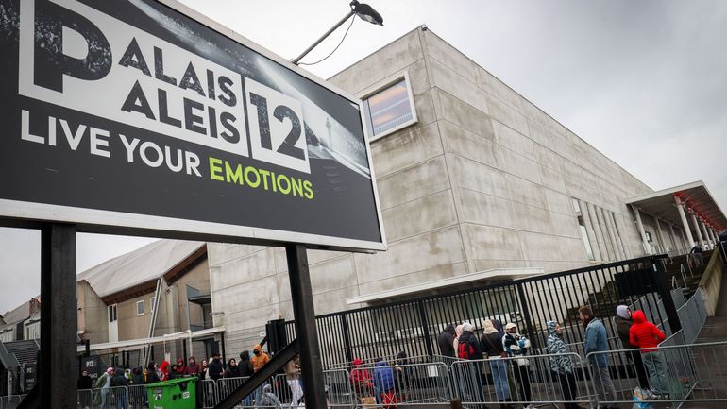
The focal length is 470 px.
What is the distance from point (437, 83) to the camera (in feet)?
71.6

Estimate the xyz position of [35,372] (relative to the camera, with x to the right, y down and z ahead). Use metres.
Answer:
(-17.08, 8.75, 24.28)

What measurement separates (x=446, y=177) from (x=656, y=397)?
13.1 m

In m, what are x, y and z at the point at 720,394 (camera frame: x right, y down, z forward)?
(6.06, 3.22, 7.91)

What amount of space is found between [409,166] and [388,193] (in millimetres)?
1573

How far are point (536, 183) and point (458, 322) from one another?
16068 millimetres

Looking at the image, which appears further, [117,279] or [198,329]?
[117,279]

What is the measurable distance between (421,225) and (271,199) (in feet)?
55.6

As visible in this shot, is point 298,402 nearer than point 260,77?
No

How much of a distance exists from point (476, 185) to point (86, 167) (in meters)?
20.0

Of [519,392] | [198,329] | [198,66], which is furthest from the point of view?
[198,329]

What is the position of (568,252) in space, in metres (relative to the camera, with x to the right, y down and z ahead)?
(12.44, 2.92, 28.25)

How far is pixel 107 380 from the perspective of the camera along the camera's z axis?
17188mm

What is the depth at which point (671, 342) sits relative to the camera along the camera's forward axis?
9102 mm

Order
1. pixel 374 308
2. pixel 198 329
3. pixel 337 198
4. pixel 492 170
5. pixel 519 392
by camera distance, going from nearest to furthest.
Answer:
pixel 337 198
pixel 519 392
pixel 374 308
pixel 492 170
pixel 198 329

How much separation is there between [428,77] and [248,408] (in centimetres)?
1638

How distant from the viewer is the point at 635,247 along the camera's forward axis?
45.9 m

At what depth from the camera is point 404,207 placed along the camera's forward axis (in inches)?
835

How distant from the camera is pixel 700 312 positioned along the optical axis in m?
16.8

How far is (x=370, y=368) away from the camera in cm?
1038

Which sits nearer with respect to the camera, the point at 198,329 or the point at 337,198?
the point at 337,198

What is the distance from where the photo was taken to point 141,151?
3080 mm

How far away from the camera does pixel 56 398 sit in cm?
236
